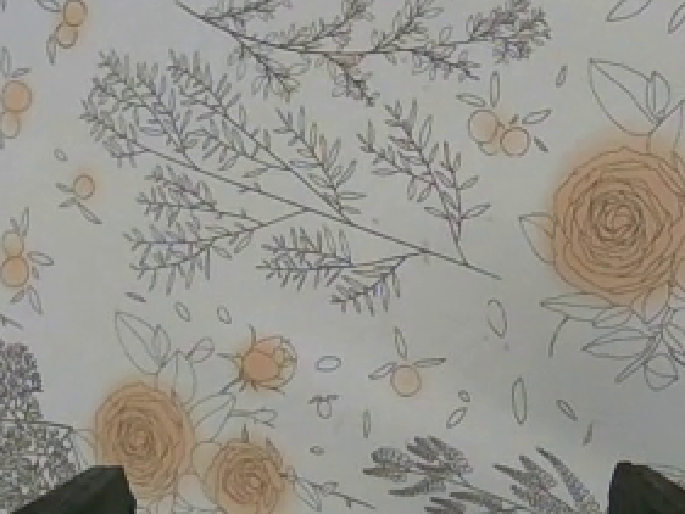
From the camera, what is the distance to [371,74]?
0.952ft

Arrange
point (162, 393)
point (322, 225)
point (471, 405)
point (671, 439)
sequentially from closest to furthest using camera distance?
point (671, 439), point (471, 405), point (322, 225), point (162, 393)

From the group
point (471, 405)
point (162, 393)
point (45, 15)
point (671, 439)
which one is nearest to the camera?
point (671, 439)

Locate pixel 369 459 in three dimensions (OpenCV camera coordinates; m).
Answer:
(0.008, 0.062, 0.287)

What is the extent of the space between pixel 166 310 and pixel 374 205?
0.080 m

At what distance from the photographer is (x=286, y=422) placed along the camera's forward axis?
29.8 cm

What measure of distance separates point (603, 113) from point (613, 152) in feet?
0.036

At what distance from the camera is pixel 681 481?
0.819 feet

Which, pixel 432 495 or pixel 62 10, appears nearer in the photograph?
pixel 432 495

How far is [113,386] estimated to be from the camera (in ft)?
1.067

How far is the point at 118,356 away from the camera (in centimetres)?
32.5

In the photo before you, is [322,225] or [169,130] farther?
[169,130]

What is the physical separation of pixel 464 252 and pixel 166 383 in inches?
4.33

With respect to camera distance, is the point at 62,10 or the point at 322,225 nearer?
the point at 322,225

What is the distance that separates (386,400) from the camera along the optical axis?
0.285 m

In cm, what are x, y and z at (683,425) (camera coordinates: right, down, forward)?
(9.2, 4.5, 25.0)

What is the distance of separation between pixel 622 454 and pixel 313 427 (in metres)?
0.094

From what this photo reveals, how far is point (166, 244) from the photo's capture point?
31.8cm

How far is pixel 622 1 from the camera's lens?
26.2 centimetres

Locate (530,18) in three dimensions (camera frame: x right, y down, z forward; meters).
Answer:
(0.052, -0.065, 0.272)

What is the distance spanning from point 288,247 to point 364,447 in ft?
0.216

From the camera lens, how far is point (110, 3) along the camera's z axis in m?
0.329

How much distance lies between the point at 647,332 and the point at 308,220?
106 millimetres
